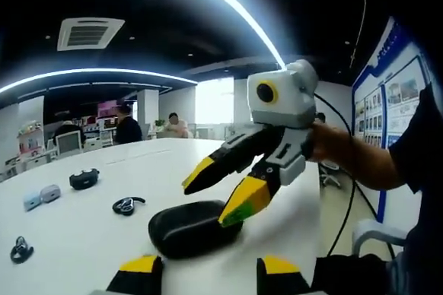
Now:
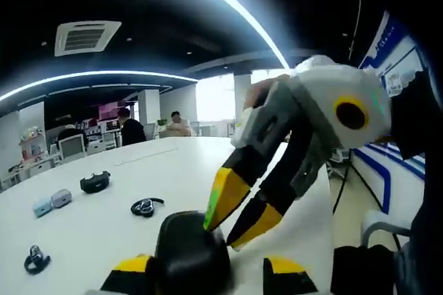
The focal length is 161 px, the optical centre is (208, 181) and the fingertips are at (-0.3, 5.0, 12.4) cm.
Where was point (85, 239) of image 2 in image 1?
[68, 232]
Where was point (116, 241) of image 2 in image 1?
[96, 236]
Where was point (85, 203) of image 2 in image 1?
[73, 199]
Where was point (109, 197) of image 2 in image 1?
[95, 194]
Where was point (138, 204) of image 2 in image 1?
[119, 203]
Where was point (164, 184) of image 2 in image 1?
[154, 183]
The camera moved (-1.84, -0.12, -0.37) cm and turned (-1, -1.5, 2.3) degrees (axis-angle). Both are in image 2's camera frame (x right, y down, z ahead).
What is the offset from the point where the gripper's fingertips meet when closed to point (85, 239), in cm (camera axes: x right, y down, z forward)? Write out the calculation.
In image 1: (68, 232)
Lens distortion: too large to triangulate
Estimated depth ≈ 14.1 cm
Right of the camera ≈ -14.6 cm
Down from the camera ≈ 6.8 cm
Offset = (right, down, depth) - fingertips = (-14.6, 6.8, 14.1) - (-0.3, 5.0, 12.4) = (-14.3, 1.8, 1.7) cm
Between the fingers? no
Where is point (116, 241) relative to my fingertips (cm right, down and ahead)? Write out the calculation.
In image 1: (96, 236)
Lens distortion: too large to triangulate
Estimated depth ≈ 14.5 cm
Right of the camera ≈ -9.9 cm
Down from the camera ≈ 6.4 cm
Offset = (right, down, depth) - fingertips = (-9.9, 6.4, 14.5) - (-0.3, 5.0, 12.4) = (-9.6, 1.4, 2.1) cm
Between the fingers? no
